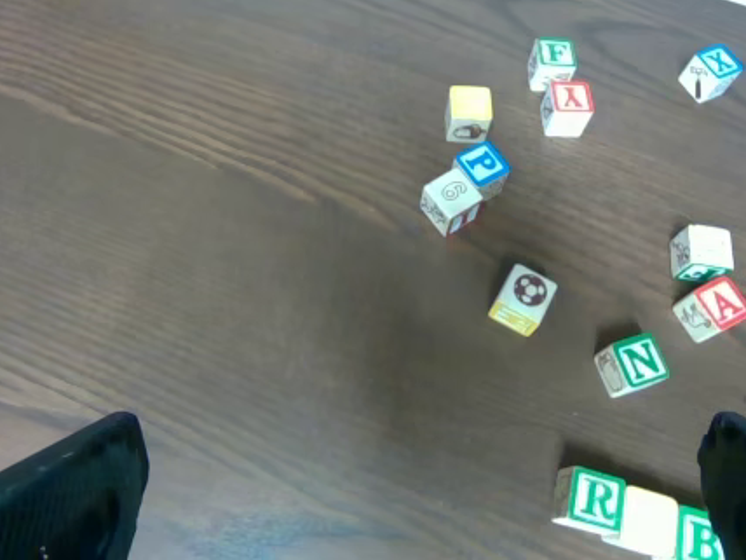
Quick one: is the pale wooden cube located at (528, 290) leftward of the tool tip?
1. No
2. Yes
1. No
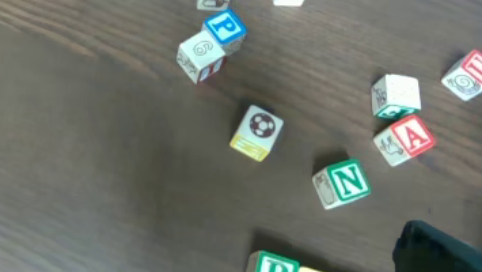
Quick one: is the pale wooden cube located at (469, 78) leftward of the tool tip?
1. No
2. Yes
1. No
